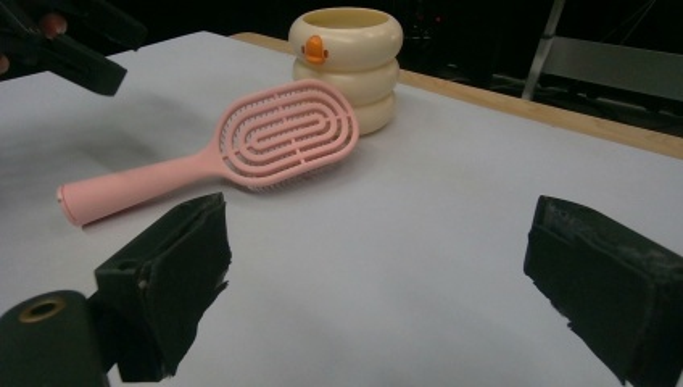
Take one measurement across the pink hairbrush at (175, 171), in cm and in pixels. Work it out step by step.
Real size ≈ 22.2 cm
Opposite edges: (65, 213), (350, 106)
Size in pixels = √((350 − 65)² + (213 − 106)²) = 304 px
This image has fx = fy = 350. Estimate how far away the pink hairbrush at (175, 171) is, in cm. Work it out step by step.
Distance = focal length × real size / size in pixels = 350 × 22.2 / 304 = 25.6 cm
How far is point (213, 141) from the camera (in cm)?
27.1
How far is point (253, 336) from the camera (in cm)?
18.6
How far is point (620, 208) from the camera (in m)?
0.26
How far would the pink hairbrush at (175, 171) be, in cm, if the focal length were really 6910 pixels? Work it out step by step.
Distance = focal length × real size / size in pixels = 6910 × 22.2 / 304 = 504.6 cm
